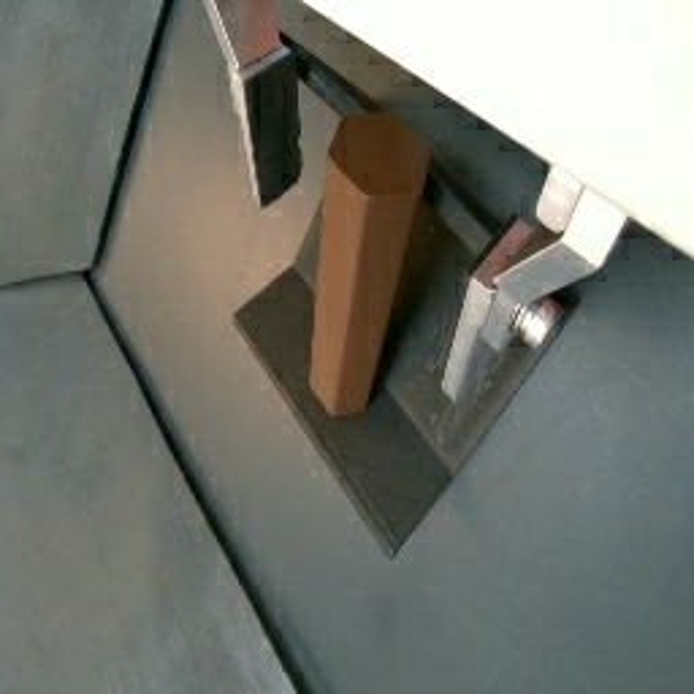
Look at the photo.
How far away does the point at <340, 280> sit from the point where this was shot? Tell me briefly.

Looks like 0.145m.

Looking at this photo, what's the depth of the point at <161, 440>? Tell me briefly.

0.311m, roughly.

Check which of the point at <90, 519> and the point at <288, 226> is farther from the camera. Tell me briefly.

The point at <90, 519> is farther.

Can you tell if the point at <386, 155> is more than 0.3m away from the camera?

No

I'd like to know the distance between the point at <90, 519> and the point at <161, 440>. Tell me briefly.

The distance is about 0.059m.

Based on this photo, what's the distance between the point at <578, 649> and the point at <340, 280>? Tell me briefly.

About 0.154m.

